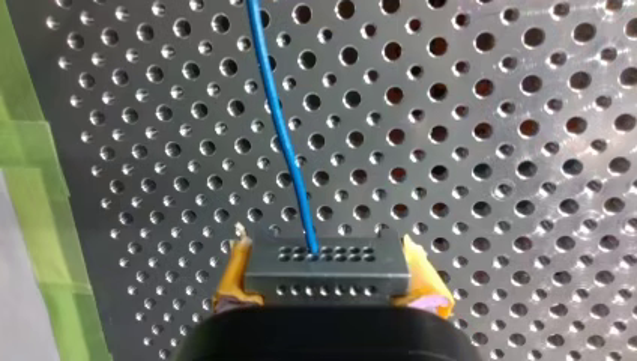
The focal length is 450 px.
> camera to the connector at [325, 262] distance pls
11.0 cm
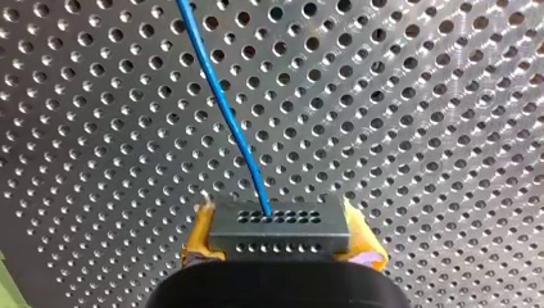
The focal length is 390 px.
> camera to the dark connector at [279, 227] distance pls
11.4 cm
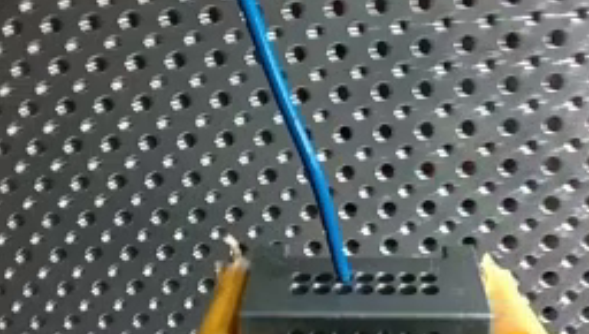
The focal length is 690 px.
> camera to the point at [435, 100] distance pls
32.8 cm
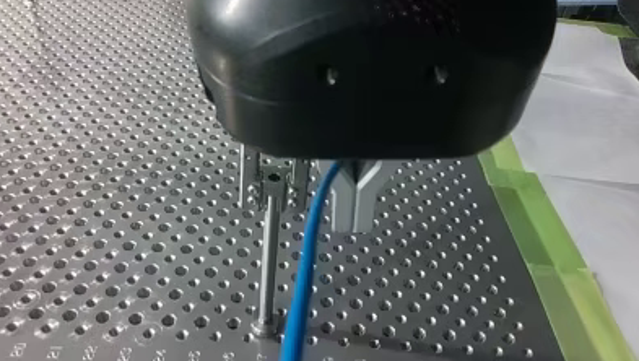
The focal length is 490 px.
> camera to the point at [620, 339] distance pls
33.4 cm
